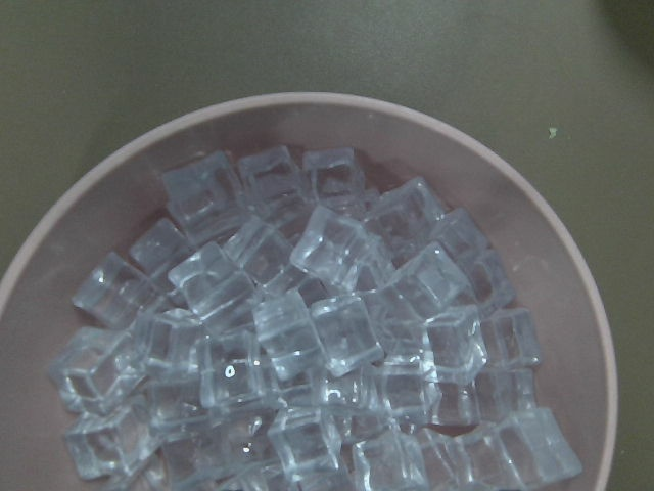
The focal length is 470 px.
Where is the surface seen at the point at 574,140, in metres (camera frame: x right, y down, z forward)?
(0.136, -0.057, 0.260)

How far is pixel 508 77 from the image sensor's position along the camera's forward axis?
0.254 metres

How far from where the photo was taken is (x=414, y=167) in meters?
0.177

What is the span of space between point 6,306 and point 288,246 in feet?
0.310

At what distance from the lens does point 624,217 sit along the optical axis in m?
0.265

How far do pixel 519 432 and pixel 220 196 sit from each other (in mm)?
140

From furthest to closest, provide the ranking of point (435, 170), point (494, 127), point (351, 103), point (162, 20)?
point (494, 127)
point (162, 20)
point (435, 170)
point (351, 103)

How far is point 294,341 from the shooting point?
0.591ft

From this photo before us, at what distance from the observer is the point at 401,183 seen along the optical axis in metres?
0.188

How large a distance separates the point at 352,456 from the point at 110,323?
106 mm

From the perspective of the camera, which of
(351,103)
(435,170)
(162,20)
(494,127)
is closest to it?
(351,103)

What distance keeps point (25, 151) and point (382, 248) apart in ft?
0.576

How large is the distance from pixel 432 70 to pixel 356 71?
0.135 feet

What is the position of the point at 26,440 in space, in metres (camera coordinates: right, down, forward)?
(-0.104, 0.068, 0.162)

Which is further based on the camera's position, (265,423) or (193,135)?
(265,423)

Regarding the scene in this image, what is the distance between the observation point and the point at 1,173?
223mm

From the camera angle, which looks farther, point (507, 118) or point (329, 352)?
point (507, 118)

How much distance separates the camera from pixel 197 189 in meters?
0.173

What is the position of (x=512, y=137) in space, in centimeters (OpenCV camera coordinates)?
(10.0, -5.8, 25.5)

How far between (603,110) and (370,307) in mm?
185

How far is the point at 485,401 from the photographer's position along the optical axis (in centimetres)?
18.4

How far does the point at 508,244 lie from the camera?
180 millimetres

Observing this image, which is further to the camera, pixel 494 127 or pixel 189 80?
pixel 494 127
